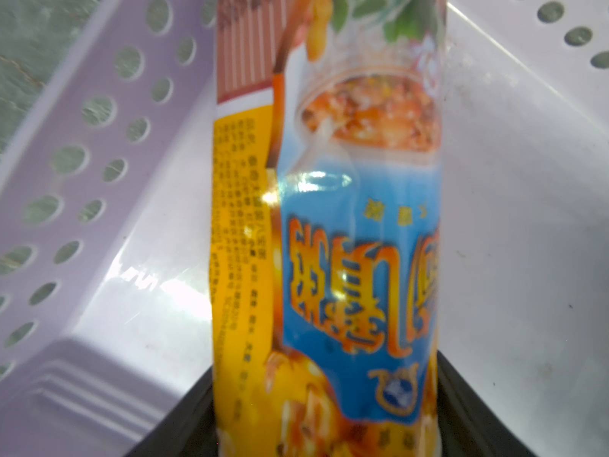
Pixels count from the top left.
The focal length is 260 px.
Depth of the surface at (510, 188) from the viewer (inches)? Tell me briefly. The surface at (510, 188) sits about 4.4 inches away.
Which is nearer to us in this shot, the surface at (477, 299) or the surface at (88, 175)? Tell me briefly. The surface at (88, 175) sits closer.
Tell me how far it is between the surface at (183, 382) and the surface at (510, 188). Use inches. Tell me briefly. That's roughly 6.6 inches.
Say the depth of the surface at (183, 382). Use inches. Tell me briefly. I'd say 4.6 inches.
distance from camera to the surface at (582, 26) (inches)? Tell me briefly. 3.6 inches.
